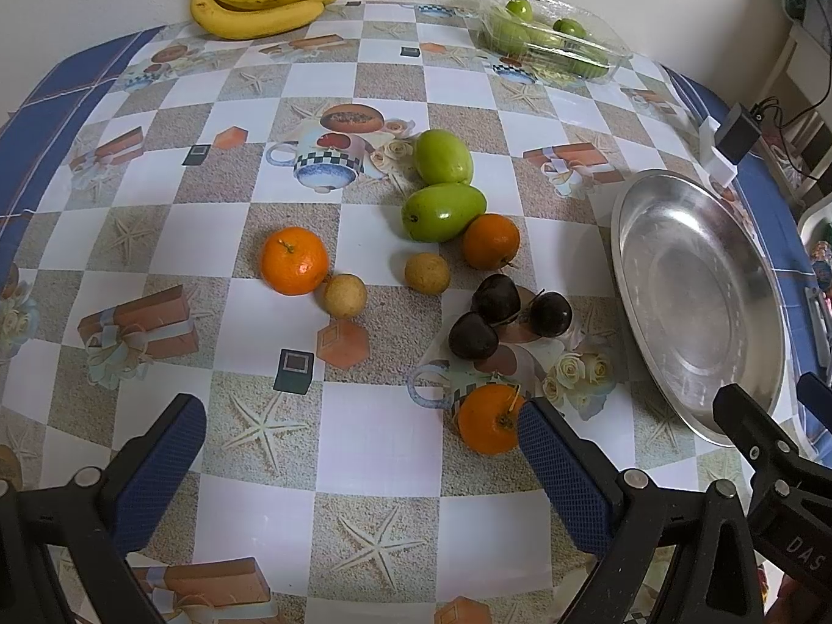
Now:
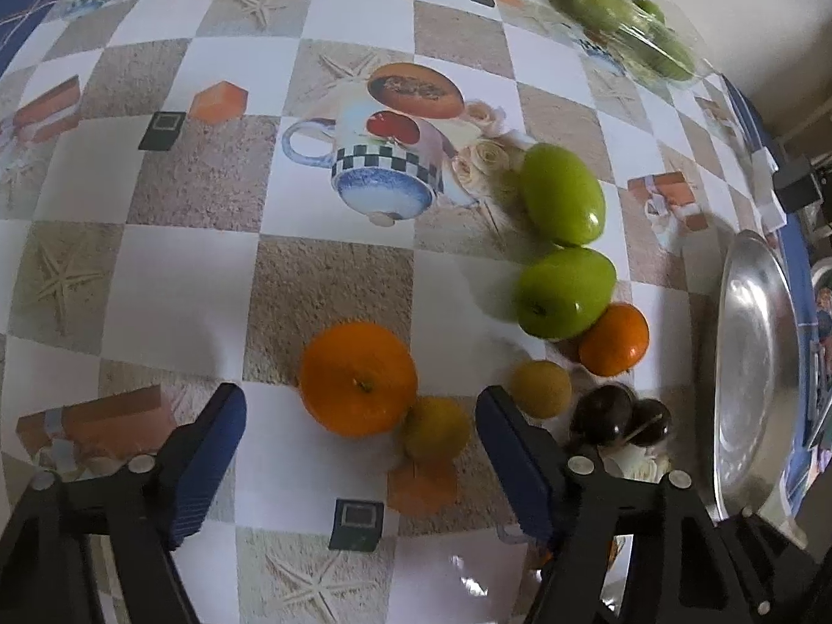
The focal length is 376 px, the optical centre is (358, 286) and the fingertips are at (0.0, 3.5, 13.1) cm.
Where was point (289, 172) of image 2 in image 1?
[269, 170]
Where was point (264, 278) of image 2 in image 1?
[250, 224]
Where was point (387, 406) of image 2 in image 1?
[304, 265]
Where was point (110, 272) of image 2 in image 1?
[160, 229]
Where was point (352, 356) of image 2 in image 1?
[285, 237]
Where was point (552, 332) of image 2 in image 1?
[429, 234]
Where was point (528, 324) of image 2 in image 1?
[411, 231]
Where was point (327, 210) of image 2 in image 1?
[290, 187]
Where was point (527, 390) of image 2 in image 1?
[411, 270]
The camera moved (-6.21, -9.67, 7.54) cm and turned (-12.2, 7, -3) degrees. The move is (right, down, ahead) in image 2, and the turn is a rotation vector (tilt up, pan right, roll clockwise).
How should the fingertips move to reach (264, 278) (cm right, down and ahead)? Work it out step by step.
Same point in image 1: (250, 224)
Lens distortion: small
With the camera's turn undone = (250, 224) rotated by (12.2, -7, 3) degrees = (195, 125)
Shift in y = 125 - 278 = -153 px
Pixels from centre = 125 - 286 = -161 px
Depth = (focal length · move down - pixels from centre · move ahead) / shift = (376 · (-9.67) - (-161) · 7.54) / (-153) = (-3635.92 - (-1213.94)) / (-153) = -2421.98 / (-153) = 15.8 cm
Right of the camera = (x - centre x) · depth / focal length = (264 - 358) · 15.8 / 376 = -4.0 cm
Down from the camera = (y - centre y) · depth / focal length = (278 - 286) · 15.8 / 376 = -0.3 cm
From the fingertips = (right, down, depth) - fingertips = (-4.0, -0.3, 15.8) - (0.0, 3.5, 13.1) = (-4.0, -3.8, 2.7) cm
Is that point where the fingertips would close? no
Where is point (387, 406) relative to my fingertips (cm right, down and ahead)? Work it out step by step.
Same point in image 1: (304, 265)
Lens distortion: small
With the camera's turn undone = (304, 265) rotated by (12.2, -7, 3) degrees = (256, 176)
Shift in y = 176 - 406 = -230 px
Pixels from centre = 176 - 286 = -110 px
Depth = (focal length · move down - pixels from centre · move ahead) / shift = (376 · (-9.67) - (-110) · 7.54) / (-230) = (-3635.92 - (-829.4)) / (-230) = -2806.52 / (-230) = 12.2 cm
Right of the camera = (x - centre x) · depth / focal length = (387 - 358) · 12.2 / 376 = 0.9 cm
Down from the camera = (y - centre y) · depth / focal length = (406 - 286) · 12.2 / 376 = 3.9 cm
From the fingertips = (right, down, depth) - fingertips = (0.9, 3.9, 12.2) - (0.0, 3.5, 13.1) = (0.9, 0.4, -0.9) cm
Is that point where the fingertips would close? yes
